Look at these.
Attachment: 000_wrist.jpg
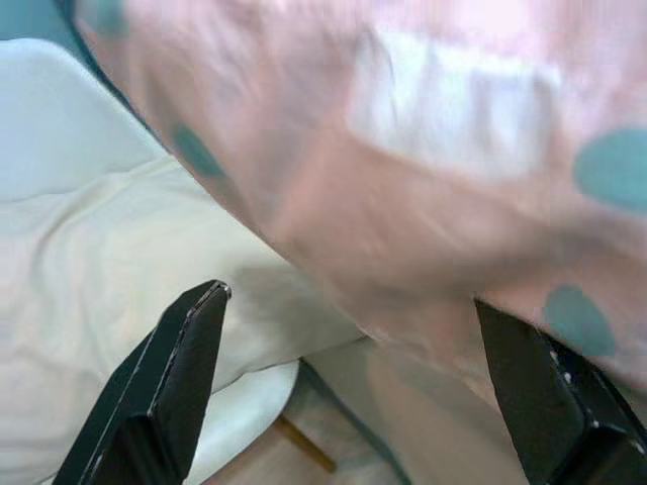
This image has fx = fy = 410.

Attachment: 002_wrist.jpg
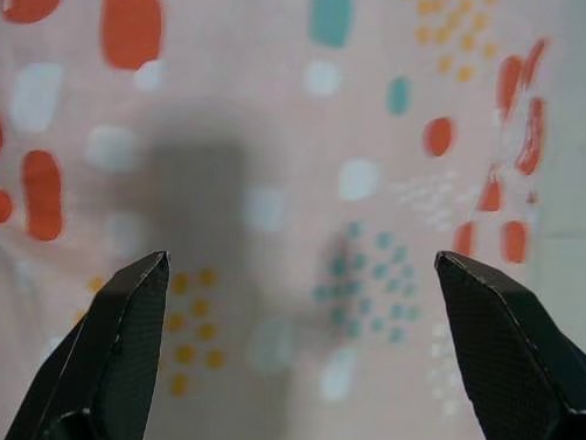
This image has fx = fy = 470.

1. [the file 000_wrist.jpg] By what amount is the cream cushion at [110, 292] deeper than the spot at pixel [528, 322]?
Roughly 0.387 m
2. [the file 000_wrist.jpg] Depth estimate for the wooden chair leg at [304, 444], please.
Roughly 0.863 m
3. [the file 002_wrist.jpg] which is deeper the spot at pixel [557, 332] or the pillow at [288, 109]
The pillow at [288, 109]
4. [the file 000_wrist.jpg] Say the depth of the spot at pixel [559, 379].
Roughly 0.074 m
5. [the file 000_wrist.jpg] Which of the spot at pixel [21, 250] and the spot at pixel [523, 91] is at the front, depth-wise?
The spot at pixel [523, 91]
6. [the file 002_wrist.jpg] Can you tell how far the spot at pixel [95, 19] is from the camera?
Roughly 0.146 m
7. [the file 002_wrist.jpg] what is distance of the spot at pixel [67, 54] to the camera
Roughly 0.147 m
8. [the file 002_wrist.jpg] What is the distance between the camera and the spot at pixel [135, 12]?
Roughly 0.148 m
